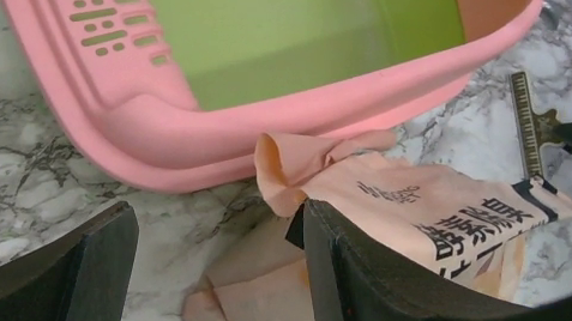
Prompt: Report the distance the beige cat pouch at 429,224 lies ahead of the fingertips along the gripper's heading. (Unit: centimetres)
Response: 2.7

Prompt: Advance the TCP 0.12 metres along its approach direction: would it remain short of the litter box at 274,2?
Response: yes

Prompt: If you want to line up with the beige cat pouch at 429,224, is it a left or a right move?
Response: right

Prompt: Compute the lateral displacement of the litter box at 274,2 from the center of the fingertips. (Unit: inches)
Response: 1.5 right

